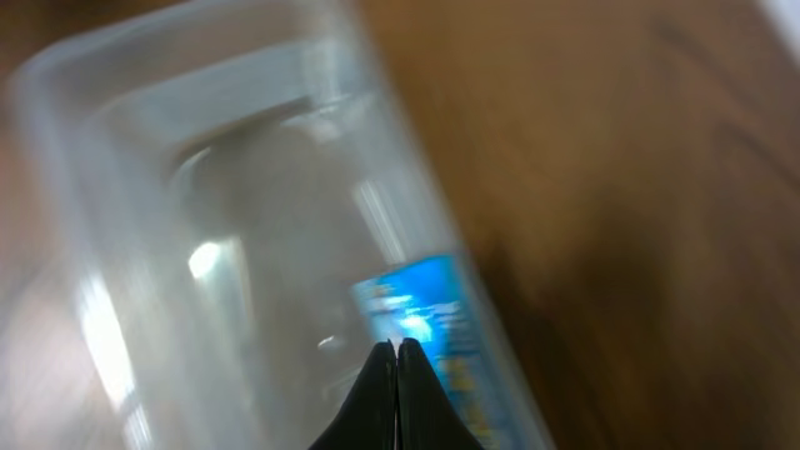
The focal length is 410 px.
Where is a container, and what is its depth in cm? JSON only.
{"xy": [231, 164], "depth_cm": 25.8}
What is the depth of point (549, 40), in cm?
30.1
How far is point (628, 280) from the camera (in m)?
0.278
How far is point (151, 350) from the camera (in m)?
0.235
